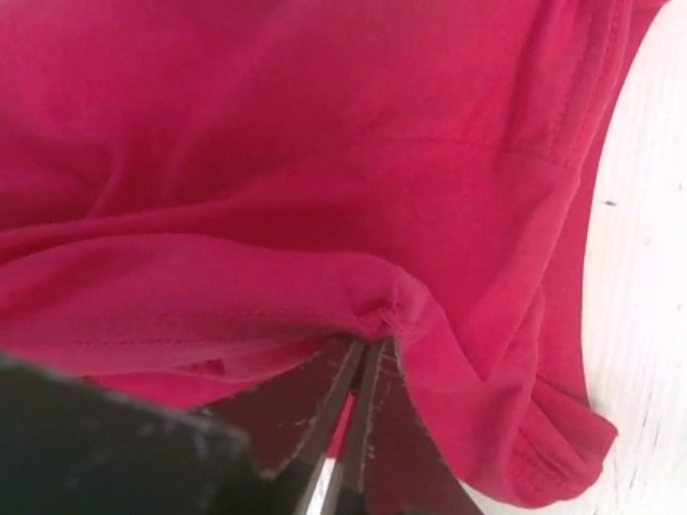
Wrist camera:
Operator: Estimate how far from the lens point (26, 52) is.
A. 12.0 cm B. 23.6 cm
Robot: B.
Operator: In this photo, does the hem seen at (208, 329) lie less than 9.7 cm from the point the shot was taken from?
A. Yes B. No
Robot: B.
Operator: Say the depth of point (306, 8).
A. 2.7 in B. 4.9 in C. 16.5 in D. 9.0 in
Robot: D.
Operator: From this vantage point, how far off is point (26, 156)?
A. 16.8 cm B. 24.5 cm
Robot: B.
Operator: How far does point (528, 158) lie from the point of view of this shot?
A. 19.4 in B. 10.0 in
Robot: B.
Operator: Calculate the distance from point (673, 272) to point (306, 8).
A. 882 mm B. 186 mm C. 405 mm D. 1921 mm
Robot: B.
